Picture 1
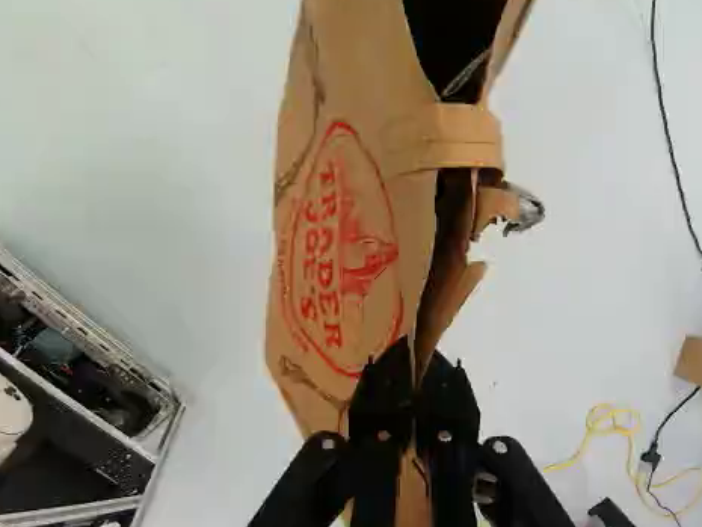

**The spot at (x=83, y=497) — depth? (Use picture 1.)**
About 58.3 centimetres.

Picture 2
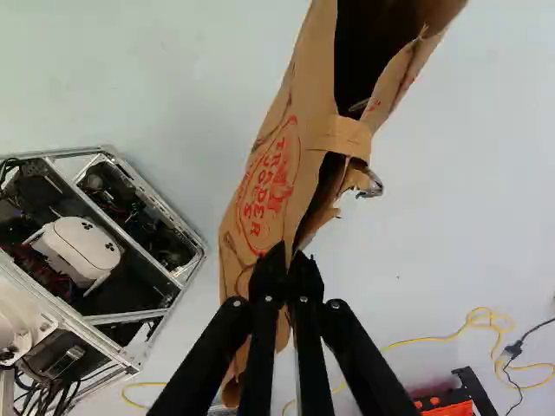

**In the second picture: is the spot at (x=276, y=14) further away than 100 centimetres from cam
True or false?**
false

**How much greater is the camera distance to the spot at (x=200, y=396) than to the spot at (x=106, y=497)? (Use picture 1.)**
Approximately 36.1 centimetres.

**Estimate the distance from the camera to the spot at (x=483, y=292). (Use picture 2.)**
About 108.8 centimetres from the camera.

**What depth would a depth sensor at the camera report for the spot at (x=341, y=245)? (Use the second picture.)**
Roughly 97.1 centimetres.

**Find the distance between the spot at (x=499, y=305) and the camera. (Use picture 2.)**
112.4 centimetres, roughly.

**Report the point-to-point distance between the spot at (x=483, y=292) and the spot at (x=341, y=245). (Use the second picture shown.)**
Looks like 85.8 centimetres.

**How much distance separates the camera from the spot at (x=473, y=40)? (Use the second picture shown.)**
The camera is 67.8 centimetres from the spot at (x=473, y=40).

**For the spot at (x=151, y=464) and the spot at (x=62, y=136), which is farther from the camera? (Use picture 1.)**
That would be the spot at (x=62, y=136).

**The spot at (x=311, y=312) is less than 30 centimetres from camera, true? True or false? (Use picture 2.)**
true

